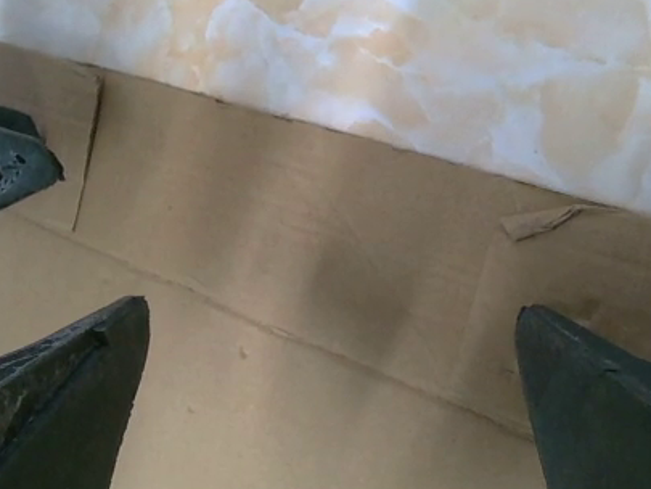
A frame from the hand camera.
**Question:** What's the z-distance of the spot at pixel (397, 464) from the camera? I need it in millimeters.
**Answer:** About 169 millimetres.

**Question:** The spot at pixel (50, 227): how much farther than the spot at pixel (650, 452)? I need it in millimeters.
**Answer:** Depth difference is 137 millimetres.

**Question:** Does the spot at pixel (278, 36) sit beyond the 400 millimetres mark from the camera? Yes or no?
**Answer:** No.

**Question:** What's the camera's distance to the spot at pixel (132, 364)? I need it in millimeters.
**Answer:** Roughly 143 millimetres.

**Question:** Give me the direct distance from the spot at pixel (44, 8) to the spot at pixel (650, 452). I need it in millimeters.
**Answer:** Approximately 228 millimetres.

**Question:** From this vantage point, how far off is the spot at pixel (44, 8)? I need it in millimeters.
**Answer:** 222 millimetres or so.

